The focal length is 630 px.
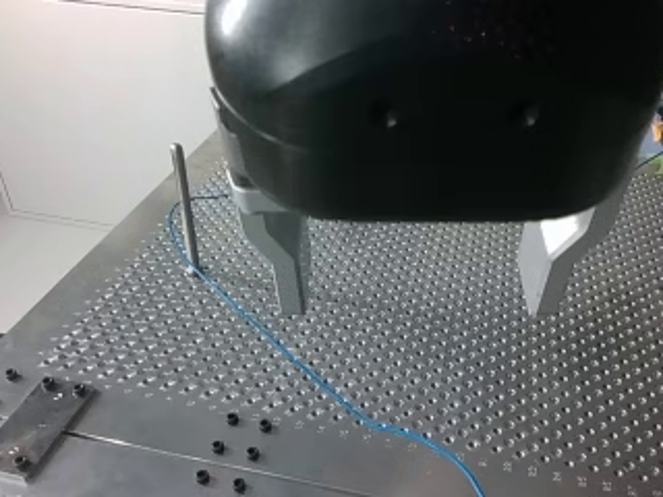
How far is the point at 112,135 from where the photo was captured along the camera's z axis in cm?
182.9

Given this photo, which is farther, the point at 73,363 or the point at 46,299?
the point at 46,299

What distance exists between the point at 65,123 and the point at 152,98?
30.8 centimetres

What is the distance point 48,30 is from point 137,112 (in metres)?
0.287

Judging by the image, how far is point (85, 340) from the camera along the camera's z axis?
63.3cm

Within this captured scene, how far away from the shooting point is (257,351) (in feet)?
2.042

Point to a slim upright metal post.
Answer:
(181, 208)

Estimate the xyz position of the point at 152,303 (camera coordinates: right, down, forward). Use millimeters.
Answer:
(-190, 59, 682)

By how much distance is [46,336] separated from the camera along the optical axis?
0.639m

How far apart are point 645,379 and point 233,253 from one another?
0.471 meters

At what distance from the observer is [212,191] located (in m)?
0.885

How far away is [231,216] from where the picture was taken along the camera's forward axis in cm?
83.1

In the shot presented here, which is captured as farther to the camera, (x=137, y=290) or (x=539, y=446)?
(x=137, y=290)

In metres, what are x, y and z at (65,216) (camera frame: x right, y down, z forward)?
(-0.837, -0.100, 2.057)

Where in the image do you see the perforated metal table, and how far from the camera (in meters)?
[653, 363], 0.611 meters

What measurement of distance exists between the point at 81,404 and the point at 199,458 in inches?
4.84

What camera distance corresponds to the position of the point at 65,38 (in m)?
1.691

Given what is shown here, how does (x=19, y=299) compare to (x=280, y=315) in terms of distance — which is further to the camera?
(x=19, y=299)

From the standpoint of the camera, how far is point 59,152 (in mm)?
1917
